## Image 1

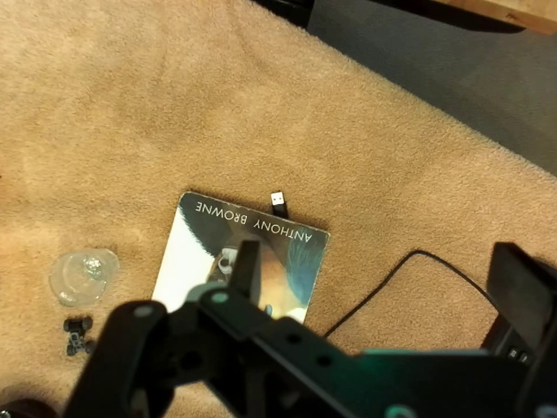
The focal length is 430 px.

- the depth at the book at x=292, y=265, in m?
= 0.450
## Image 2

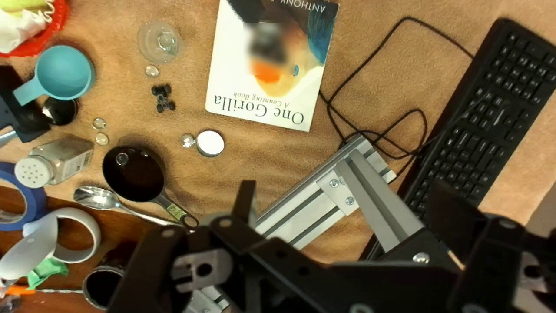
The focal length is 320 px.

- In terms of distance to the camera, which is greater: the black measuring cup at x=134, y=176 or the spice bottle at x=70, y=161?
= black measuring cup
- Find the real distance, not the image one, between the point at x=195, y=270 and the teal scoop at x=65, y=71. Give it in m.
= 0.468
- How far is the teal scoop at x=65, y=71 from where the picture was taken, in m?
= 0.454
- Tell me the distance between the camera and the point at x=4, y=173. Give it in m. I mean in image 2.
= 0.471
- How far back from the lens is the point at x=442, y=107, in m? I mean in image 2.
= 0.504
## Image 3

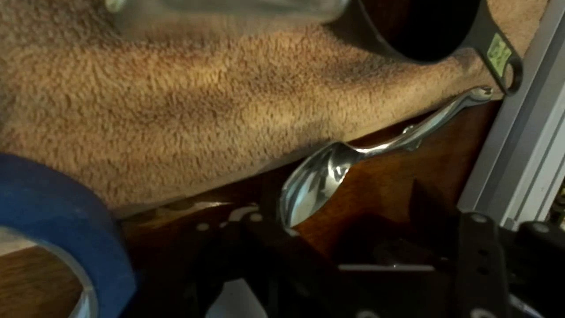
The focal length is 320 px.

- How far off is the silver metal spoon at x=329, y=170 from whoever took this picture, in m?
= 0.179
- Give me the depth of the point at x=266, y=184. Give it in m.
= 0.152
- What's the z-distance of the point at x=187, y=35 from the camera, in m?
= 0.129
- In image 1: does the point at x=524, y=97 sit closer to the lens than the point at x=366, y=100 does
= no
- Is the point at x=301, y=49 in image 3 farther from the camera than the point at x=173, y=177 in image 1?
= no
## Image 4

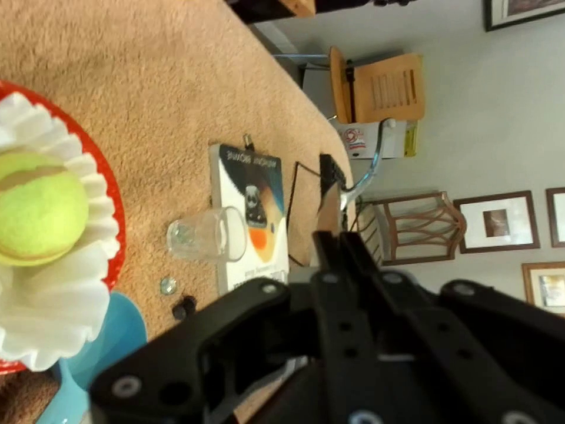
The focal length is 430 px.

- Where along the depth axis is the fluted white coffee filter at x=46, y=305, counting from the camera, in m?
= 0.235
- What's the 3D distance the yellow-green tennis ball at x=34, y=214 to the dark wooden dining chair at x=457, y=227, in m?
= 2.712
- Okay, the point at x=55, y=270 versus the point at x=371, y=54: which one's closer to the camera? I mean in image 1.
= point at x=55, y=270
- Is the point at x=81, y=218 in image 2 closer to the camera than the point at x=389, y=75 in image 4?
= yes
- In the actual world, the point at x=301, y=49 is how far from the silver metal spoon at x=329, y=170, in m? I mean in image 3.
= 0.065
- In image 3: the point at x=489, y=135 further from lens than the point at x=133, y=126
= yes
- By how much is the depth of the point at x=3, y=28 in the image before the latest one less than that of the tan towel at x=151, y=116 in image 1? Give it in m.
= 0.344
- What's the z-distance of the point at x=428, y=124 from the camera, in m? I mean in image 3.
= 0.223
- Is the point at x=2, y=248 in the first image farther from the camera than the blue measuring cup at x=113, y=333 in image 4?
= yes
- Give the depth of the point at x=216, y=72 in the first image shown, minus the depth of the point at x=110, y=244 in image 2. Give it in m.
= -0.114
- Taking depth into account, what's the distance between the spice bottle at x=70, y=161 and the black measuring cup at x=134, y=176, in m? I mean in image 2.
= 0.094
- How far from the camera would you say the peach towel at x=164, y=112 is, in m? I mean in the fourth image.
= 0.409
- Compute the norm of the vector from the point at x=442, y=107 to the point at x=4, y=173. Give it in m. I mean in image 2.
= 0.673
